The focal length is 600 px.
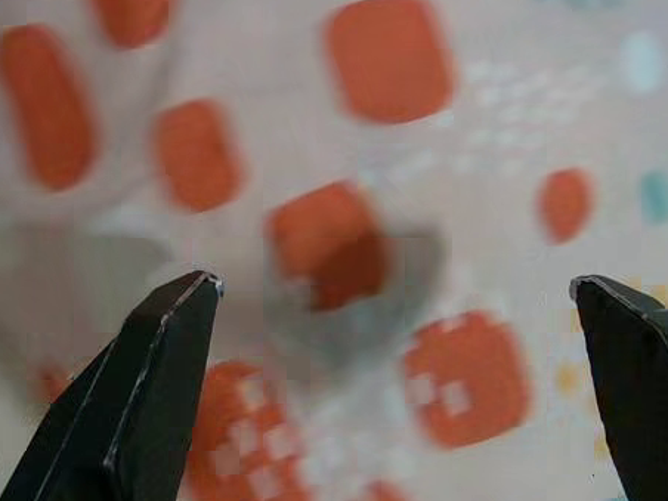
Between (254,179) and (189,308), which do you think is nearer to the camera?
(189,308)

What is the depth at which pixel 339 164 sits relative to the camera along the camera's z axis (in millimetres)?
143

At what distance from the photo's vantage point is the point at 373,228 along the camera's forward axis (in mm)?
145

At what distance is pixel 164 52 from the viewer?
6.02 inches

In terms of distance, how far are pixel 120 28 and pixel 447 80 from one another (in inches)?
3.42

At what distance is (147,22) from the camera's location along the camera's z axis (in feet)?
0.505

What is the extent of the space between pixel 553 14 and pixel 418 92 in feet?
0.118

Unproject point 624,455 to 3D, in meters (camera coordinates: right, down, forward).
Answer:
(0.045, 0.032, 0.093)

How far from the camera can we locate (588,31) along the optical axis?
0.446ft

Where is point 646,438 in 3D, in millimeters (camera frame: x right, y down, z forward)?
(46, 27, 87)

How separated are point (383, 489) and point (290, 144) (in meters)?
0.090

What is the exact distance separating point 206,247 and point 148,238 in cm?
1.7

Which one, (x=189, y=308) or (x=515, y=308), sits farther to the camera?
(x=515, y=308)

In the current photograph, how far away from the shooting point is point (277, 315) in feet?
0.511

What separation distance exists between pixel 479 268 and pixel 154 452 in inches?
3.33

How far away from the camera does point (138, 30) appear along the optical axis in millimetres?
155

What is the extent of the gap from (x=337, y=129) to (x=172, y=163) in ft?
0.153

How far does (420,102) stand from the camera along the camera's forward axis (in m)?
0.143

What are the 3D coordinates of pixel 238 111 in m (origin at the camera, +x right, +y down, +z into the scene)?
(-0.024, -0.034, 0.147)

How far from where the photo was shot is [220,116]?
15.0cm
